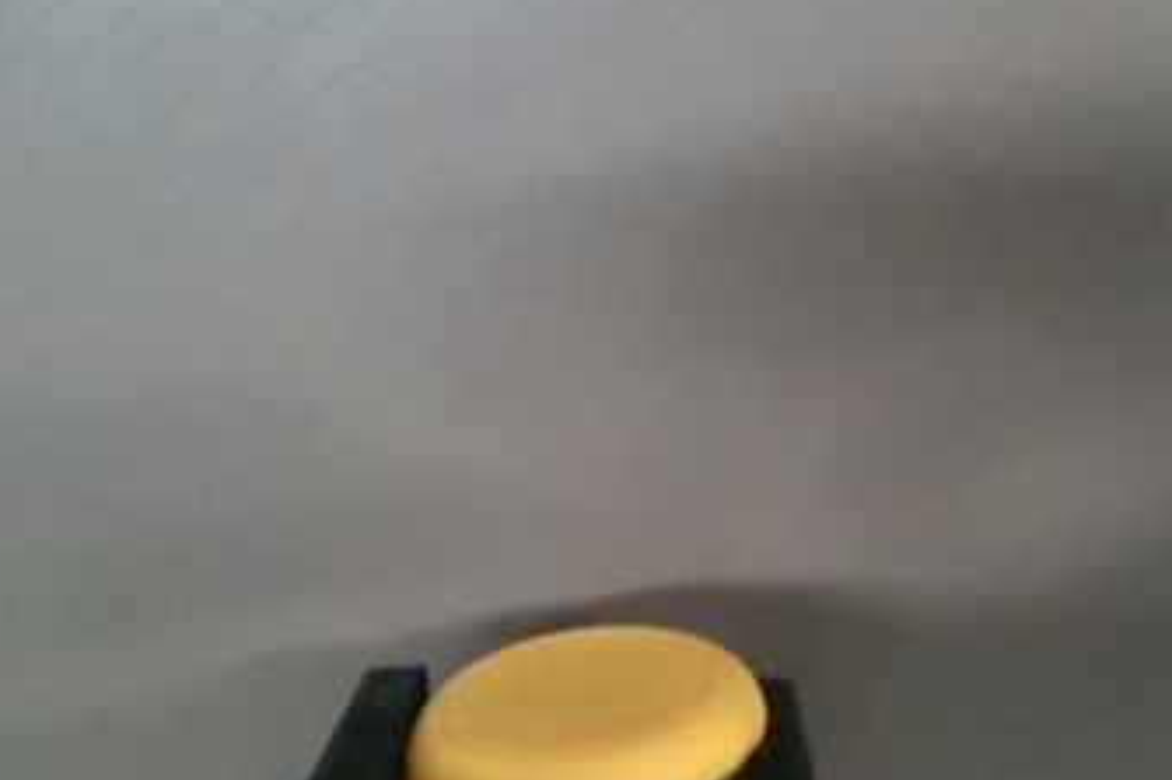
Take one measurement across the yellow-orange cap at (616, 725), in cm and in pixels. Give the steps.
Real size ≈ 3.6 cm
Edges: (407, 761), (759, 702)
Apparent size = √((759 − 407)² + (761 − 702)²) = 357 px
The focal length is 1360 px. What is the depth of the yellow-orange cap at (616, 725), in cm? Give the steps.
Depth = focal length × real size ÷ apparent size = 1360 × 3.6 ÷ 357 = 13.7 cm
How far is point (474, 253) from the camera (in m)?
0.17
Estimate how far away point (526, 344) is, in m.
0.18
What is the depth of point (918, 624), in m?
0.18
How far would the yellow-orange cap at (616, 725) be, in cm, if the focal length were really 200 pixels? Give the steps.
Depth = focal length × real size ÷ apparent size = 200 × 3.6 ÷ 357 = 2.0 cm
